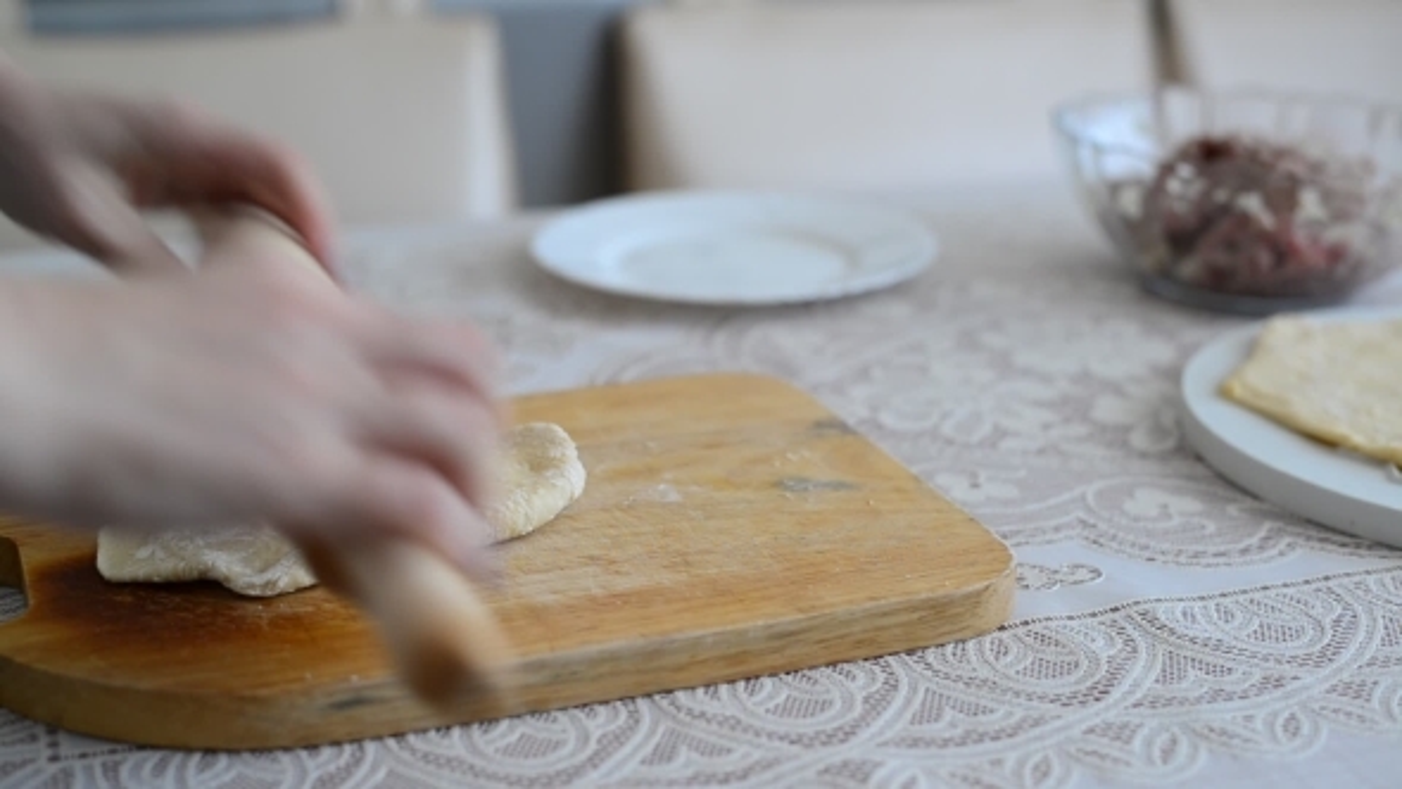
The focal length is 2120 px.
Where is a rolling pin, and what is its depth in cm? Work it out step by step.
Position in the image: (388, 564)
Endpoints: (231, 207), (464, 697)
Span in pixels = √((464 - 231)² + (697 - 207)²) = 543 px
Real span ≈ 15.9 cm
Distance from the camera = focal length × real span / span in pixels = 2120 × 15.9 / 543 = 62.1 cm
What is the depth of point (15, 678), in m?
0.769
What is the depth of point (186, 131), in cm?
83.0
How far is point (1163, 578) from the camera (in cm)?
87.9
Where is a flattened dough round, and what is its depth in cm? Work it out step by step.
Position in the image: (283, 566)
Endpoints: (103, 576), (583, 471)
Span in pixels = √((583 - 103)² + (576 - 471)²) = 491 px
Real span ≈ 19.1 cm
Distance from the camera = focal length × real span / span in pixels = 2120 × 19.1 / 491 = 82.5 cm
